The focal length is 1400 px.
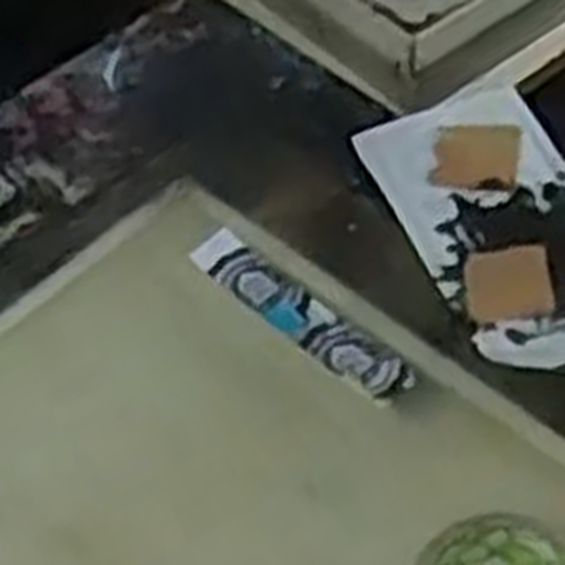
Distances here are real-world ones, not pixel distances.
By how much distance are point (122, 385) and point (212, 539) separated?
10.2 centimetres

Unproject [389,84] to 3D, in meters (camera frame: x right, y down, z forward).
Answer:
(0.072, -0.132, 0.961)

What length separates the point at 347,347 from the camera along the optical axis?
0.773 metres

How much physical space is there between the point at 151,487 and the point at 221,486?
38mm

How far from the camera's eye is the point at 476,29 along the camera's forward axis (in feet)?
3.167

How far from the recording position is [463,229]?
0.817 metres

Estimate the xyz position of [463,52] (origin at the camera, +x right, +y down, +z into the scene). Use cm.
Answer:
(12.2, -15.4, 96.5)

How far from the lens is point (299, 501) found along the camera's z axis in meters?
0.732

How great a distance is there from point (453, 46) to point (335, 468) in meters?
0.348

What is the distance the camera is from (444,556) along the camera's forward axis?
26.17 inches

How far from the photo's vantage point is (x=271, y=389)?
2.497ft

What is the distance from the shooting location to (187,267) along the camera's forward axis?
804mm

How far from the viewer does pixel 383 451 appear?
2.427ft

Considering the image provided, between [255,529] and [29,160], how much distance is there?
0.289m

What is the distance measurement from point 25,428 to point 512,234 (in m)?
0.298

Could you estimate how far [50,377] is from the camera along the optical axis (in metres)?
0.774

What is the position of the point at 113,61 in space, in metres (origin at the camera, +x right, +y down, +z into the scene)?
(-0.109, -0.141, 0.919)

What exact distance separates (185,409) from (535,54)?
41.4 centimetres
